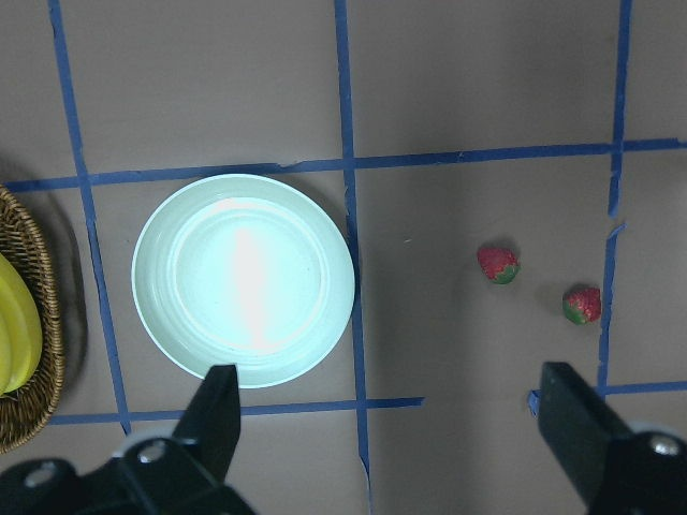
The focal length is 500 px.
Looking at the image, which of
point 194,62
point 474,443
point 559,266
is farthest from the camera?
point 474,443

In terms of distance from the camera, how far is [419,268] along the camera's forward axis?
47.0cm

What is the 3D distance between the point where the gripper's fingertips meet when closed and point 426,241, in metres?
0.32

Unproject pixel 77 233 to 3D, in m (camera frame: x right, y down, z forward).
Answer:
(-0.252, -0.021, 0.461)

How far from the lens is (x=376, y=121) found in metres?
0.44

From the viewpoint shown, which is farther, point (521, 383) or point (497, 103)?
point (521, 383)

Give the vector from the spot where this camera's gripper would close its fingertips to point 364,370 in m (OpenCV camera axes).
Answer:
(0.001, 0.074, 0.334)

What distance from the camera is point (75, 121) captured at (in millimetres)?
439

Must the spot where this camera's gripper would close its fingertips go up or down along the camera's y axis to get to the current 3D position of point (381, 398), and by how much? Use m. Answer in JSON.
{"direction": "down", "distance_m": 0.104}

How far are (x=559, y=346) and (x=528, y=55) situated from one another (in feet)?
0.89

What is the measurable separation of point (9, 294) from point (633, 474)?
0.48 meters

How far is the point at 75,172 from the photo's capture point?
0.45 metres

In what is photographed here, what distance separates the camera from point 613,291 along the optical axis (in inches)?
18.77

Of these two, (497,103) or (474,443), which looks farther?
(474,443)

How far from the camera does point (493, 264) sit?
1.461 feet

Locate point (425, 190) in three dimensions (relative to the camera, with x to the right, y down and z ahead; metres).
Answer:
(0.066, -0.059, 0.454)

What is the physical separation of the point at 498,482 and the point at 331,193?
1.135 feet

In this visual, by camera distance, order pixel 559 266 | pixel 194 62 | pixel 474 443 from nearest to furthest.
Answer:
pixel 194 62
pixel 559 266
pixel 474 443

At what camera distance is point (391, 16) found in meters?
0.42

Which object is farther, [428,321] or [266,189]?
[428,321]

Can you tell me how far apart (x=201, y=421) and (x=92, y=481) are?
0.077 ft

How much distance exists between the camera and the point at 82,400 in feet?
1.64

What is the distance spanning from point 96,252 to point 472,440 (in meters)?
0.41

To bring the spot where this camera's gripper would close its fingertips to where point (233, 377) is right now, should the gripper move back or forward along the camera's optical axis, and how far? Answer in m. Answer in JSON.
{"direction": "back", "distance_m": 0.022}

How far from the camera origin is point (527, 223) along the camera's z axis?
18.16 inches

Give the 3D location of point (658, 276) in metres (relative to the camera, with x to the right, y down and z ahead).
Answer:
(0.290, 0.019, 0.474)

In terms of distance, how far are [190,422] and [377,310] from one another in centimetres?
37.2
